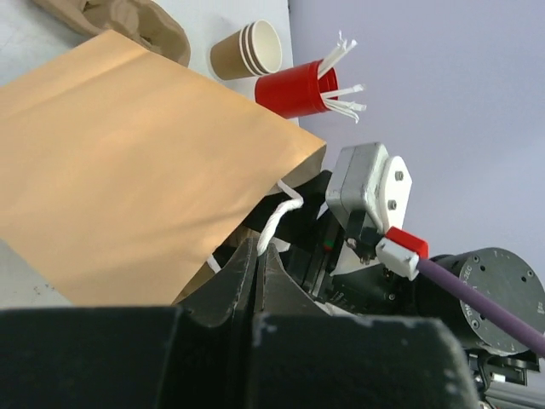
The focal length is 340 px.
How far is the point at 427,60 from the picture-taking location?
75.3cm

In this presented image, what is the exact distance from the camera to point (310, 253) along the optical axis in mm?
212

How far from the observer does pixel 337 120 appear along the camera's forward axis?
0.883 meters

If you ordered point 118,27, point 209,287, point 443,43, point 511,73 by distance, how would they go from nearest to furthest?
point 209,287, point 118,27, point 511,73, point 443,43

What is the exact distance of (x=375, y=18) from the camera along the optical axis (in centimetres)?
80.5

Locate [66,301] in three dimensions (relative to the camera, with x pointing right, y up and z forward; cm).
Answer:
(-25.0, -11.4, 40.6)

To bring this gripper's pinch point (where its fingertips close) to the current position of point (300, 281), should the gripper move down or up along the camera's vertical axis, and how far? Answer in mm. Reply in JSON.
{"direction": "down", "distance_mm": 27}

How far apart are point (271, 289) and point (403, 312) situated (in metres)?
0.174

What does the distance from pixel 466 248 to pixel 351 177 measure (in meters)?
0.718

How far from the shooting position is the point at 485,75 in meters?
0.697

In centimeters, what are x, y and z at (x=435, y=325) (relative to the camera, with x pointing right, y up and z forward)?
(1.6, -1.1, 3.2)

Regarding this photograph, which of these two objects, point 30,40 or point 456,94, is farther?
point 456,94

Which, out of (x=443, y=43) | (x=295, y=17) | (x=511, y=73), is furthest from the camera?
(x=295, y=17)

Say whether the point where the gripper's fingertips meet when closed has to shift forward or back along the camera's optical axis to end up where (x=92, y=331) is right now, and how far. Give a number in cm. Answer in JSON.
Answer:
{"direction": "back", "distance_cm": 11.8}

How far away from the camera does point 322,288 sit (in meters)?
0.209

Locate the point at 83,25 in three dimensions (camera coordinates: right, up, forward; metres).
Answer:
(-0.213, 0.208, 0.377)

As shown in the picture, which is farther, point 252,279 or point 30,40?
point 30,40

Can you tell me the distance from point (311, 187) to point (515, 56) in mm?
693

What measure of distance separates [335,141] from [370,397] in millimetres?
902

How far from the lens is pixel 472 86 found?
2.338 feet

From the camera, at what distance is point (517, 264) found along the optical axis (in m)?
0.187

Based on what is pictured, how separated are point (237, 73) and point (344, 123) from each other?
373 millimetres

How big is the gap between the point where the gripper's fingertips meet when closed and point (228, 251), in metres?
0.113

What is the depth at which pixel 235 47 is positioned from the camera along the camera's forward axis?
1.845 feet

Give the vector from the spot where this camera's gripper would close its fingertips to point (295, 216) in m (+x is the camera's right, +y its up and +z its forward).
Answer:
(0.024, 0.011, 0.112)

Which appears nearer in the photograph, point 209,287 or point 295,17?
point 209,287

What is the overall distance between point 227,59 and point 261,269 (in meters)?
0.558
